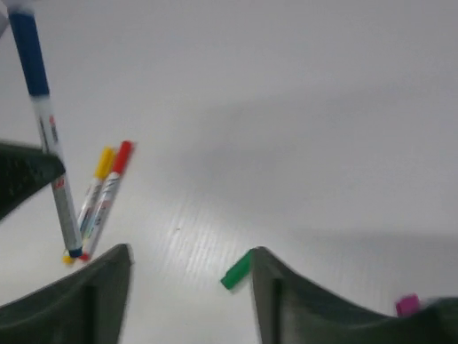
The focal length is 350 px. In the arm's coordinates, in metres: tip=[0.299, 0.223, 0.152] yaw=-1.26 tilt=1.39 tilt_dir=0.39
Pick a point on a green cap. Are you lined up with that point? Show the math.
Green cap: pixel (238, 271)
Where the gripper would land, going straight down: (272, 315)
Error right in the picture ~ -0.023 m
Error up in the picture ~ 0.035 m
Picture right, in the arm's axes = (cos(yaw), sin(yaw)) = (cos(-1.26), sin(-1.26)) = (0.306, -0.952)
Picture up, in the arm's axes = (-sin(yaw), cos(yaw)) = (0.952, 0.306)
Move = error right * picture right + error up * picture up = -0.023 * (0.306, -0.952) + 0.035 * (0.952, 0.306) = (0.026, 0.033) m
Target = tip + move = (0.299, 0.223) + (0.026, 0.033) = (0.325, 0.256) m
Length of the move = sqrt(0.026**2 + 0.033**2) = 0.042 m
Lined up (within 0.02 m)? 0.042 >= 0.02, so no
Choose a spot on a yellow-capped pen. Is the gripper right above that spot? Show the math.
Yellow-capped pen: pixel (107, 155)
Where the gripper would land, going straight down: (272, 315)
Error right in the picture ~ -0.173 m
Error up in the picture ~ 0.191 m
Picture right, in the arm's axes = (cos(yaw), sin(yaw)) = (cos(-1.26), sin(-1.26)) = (0.306, -0.952)
Picture up, in the arm's axes = (-sin(yaw), cos(yaw)) = (0.952, 0.306)
Move = error right * picture right + error up * picture up = -0.173 * (0.306, -0.952) + 0.191 * (0.952, 0.306) = (0.129, 0.223) m
Target = tip + move = (0.299, 0.223) + (0.129, 0.223) = (0.428, 0.446) m
Length of the move = sqrt(0.129**2 + 0.223**2) = 0.258 m
Lined up (within 0.02 m)? 0.258 >= 0.02, so no
